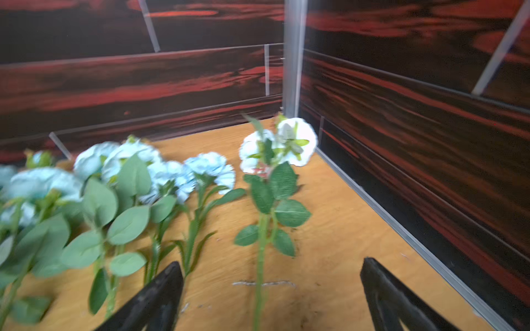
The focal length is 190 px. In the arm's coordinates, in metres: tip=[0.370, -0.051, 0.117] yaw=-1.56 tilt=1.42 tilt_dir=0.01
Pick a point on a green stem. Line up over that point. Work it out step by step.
Green stem: at (260, 262)
Spot straight below the gripper: below the image
Gap right in the image ≈ -0.011 m
Gap up in the image ≈ 0.058 m
Image right, in the arm's axes = (cos(yaw), sin(yaw)) = (cos(-1.56), sin(-1.56)) = (0.011, -1.000)
Image up, in the arm's axes = (-sin(yaw), cos(yaw)) = (1.000, 0.011)
Move = gap right × image right + gap up × image up = -0.011 × (0.011, -1.000) + 0.058 × (1.000, 0.011) = (0.058, 0.012) m
New position = tip + move = (0.370, -0.051) + (0.058, 0.012) = (0.428, -0.039) m
Length of the move = √(0.058² + 0.012²) = 0.059 m
Lined up before the move (within 0.02 m)? 0.059 ≥ 0.02, so no
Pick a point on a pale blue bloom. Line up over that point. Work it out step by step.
Pale blue bloom: at (89, 161)
Spot straight below the gripper: below the image
Gap right in the image ≈ -0.256 m
Gap up in the image ≈ 0.165 m
Image right, in the arm's axes = (cos(yaw), sin(yaw)) = (cos(-1.56), sin(-1.56)) = (0.011, -1.000)
Image up, in the arm's axes = (-sin(yaw), cos(yaw)) = (1.000, 0.011)
Move = gap right × image right + gap up × image up = -0.256 × (0.011, -1.000) + 0.165 × (1.000, 0.011) = (0.162, 0.258) m
New position = tip + move = (0.370, -0.051) + (0.162, 0.258) = (0.532, 0.207) m
Length of the move = √(0.162² + 0.258²) = 0.305 m
Lined up before the move (within 0.02 m)? 0.305 ≥ 0.02, so no
